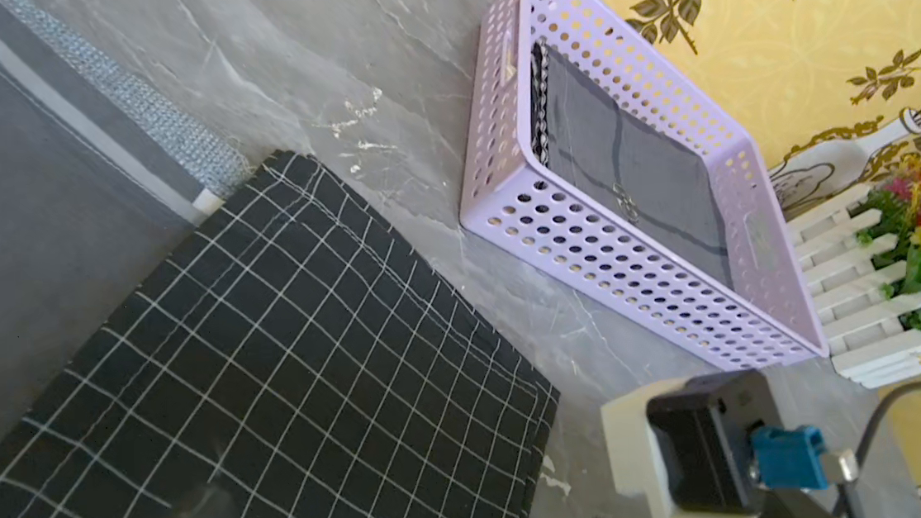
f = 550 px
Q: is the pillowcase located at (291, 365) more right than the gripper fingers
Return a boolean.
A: false
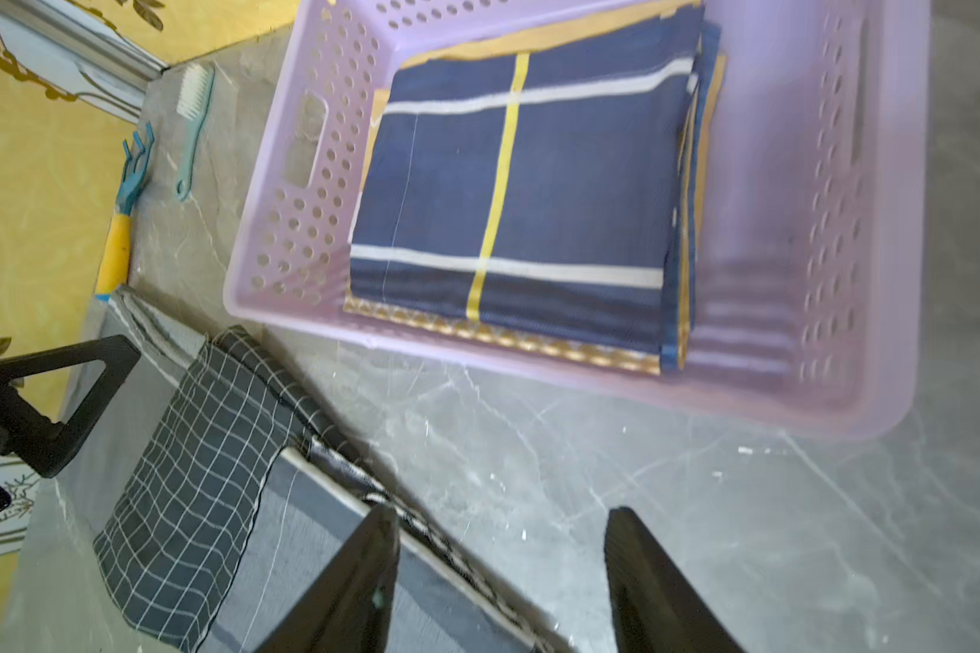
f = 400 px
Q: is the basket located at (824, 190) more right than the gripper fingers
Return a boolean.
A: true
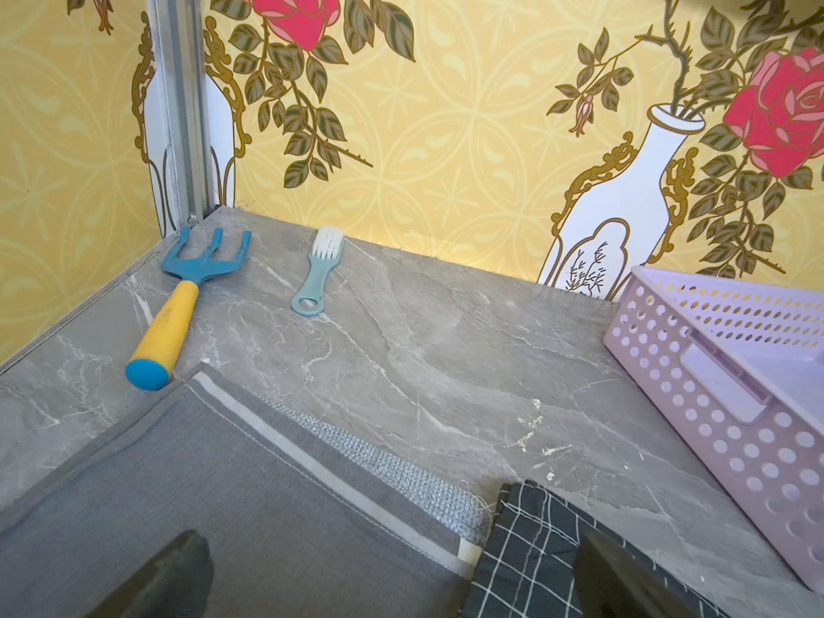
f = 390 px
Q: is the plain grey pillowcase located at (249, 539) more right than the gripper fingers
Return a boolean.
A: false
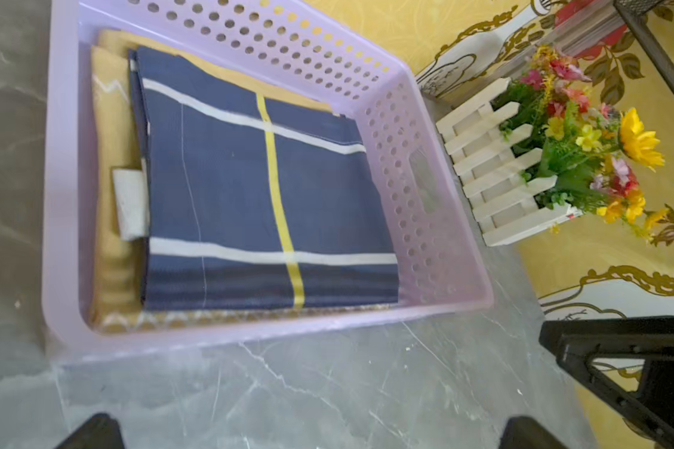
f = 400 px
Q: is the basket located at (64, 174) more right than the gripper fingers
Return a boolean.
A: false
